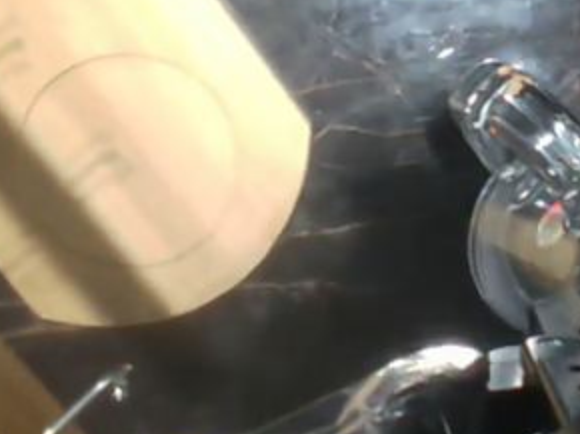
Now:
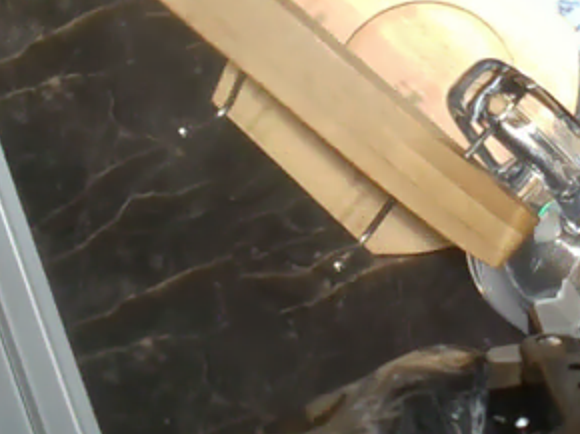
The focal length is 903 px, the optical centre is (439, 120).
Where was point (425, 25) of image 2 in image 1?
[147, 84]
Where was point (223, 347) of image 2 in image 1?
out of view
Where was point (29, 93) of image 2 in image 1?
out of view
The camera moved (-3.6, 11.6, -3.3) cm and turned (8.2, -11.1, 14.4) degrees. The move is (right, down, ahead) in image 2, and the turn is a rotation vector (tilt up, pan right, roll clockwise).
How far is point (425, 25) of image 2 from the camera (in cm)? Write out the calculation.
Same point in image 1: (147, 84)
Lens distortion: small
Corrected for the turn = (147, 84) rotated by (-8.2, 11.1, -14.4) degrees = (344, 262)
Parallax in y = 262 - 25 = 237 px
Pixels from centre = 262 - 120 = 142 px
Depth = (focal length × move down - pixels from centre × move ahead) / parallax = (903 × 11.6 - 142 × (-3.3)) / 237 = (10474.8 - (-468.6)) / 237 = 10943.4 / 237 = 46.2 cm
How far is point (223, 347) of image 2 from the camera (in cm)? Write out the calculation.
Same point in image 1: out of view, so can't triangulate
Depth by eye ≈ 47.4 cm
